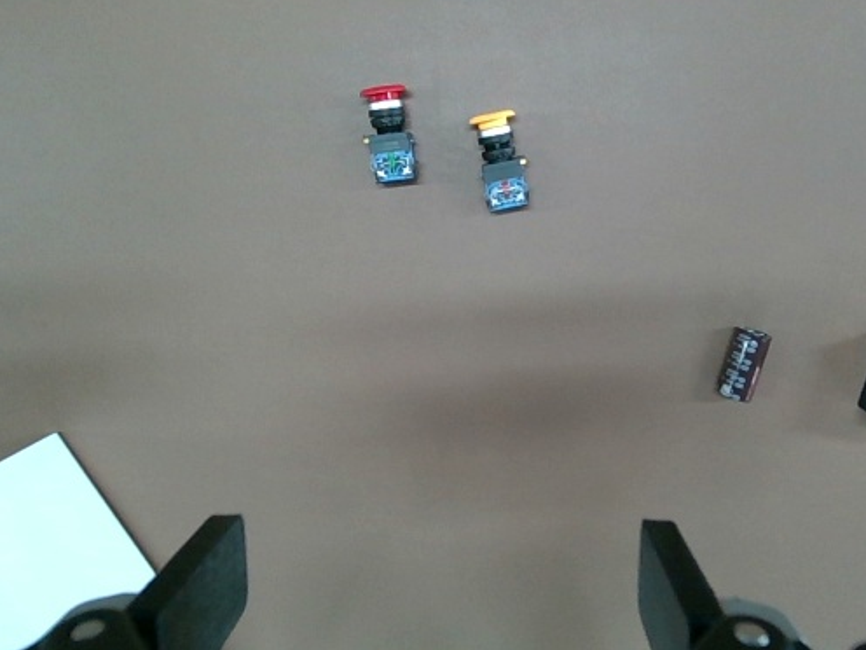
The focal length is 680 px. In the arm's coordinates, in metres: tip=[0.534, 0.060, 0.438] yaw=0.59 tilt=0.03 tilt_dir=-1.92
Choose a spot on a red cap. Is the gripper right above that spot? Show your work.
Red cap: at (386, 91)
Spot straight below the gripper: (488, 291)
Error right in the picture ≈ -0.080 m
Error up in the picture ≈ 0.169 m
Picture right, in the arm's axes = (cos(yaw), sin(yaw)) = (cos(0.59), sin(0.59)) = (0.831, 0.556)
Picture up, in the arm's axes = (-sin(yaw), cos(yaw)) = (-0.556, 0.831)
Move = error right * picture right + error up * picture up = -0.080 * (0.831, 0.556) + 0.169 * (-0.556, 0.831) = (-0.160, 0.096) m
Goal = tip + move = (0.534, 0.060) + (-0.160, 0.096) = (0.374, 0.156) m
Length of the move = sqrt((-0.160)^2 + 0.096^2) = 0.187 m
Lined up (within 0.02 m)? 0.187 >= 0.02, so no
